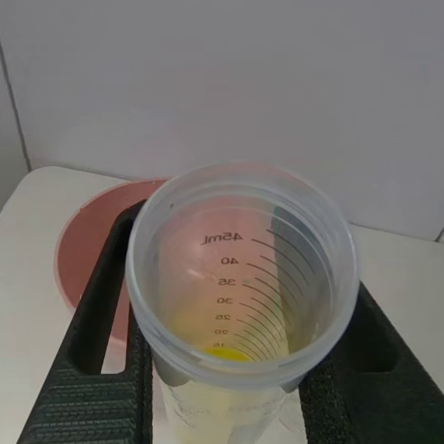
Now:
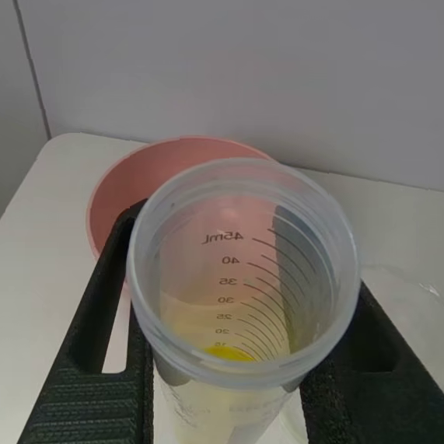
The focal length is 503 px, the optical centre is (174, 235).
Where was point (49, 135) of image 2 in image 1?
[29, 167]
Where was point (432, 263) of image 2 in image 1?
[397, 306]
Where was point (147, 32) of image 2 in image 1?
[125, 74]
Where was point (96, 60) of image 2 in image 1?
[76, 98]
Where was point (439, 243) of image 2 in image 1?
[404, 286]
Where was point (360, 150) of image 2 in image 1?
[330, 193]
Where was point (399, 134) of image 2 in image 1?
[367, 180]
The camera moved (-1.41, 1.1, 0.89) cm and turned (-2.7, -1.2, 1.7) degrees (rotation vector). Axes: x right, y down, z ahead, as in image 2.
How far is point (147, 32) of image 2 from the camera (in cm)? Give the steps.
Same point in image 1: (125, 74)
Lens distortion: small
With the camera's turn undone = (125, 74) rotated by (2.7, 1.2, -1.7) degrees = (130, 49)
Disparity in x = 130 - 147 = -17 px
Pixels from centre = 130 - 174 = -44 px
Depth = (focal length * move right - pixels from centre * move ahead) / disparity = (503 * (-1.41) - (-44) * 0.89) / (-17) = (-709.23 - (-39.16)) / (-17) = -670.07 / (-17) = 39.4 cm
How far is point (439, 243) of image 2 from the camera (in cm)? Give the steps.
Same point in image 1: (404, 286)
Lens distortion: small
With the camera's turn undone = (404, 286) rotated by (2.7, 1.2, -1.7) degrees = (417, 256)
Disparity in x = 417 - 439 = -22 px
Pixels from centre = 417 - 174 = 243 px
Depth = (focal length * move right - pixels from centre * move ahead) / disparity = (503 * (-1.41) - 243 * 0.89) / (-22) = (-709.23 - 216.27) / (-22) = -925.5 / (-22) = 42.1 cm
